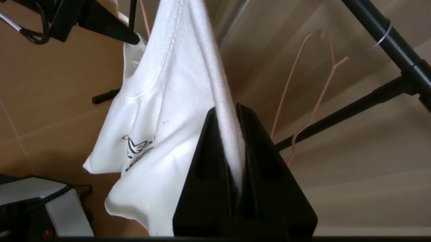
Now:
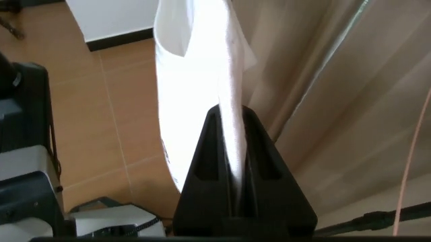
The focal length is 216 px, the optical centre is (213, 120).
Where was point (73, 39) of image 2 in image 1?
out of view
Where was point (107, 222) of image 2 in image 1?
[3, 200]
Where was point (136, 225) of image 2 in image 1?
[42, 197]
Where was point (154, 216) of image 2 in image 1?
[64, 185]
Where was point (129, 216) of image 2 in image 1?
[32, 189]
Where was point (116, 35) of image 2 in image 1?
out of view
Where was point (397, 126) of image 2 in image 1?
[280, 85]
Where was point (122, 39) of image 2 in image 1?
out of view
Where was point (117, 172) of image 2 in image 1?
[6, 144]
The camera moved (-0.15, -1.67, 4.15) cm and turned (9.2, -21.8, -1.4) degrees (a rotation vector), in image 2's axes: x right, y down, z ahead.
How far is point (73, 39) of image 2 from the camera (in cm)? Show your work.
In image 1: out of view, so can't triangulate
Depth ≈ 164.0 cm
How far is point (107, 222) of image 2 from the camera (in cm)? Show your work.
In image 1: (3, 200)
Lens distortion: too large to triangulate
Depth ≈ 85.4 cm
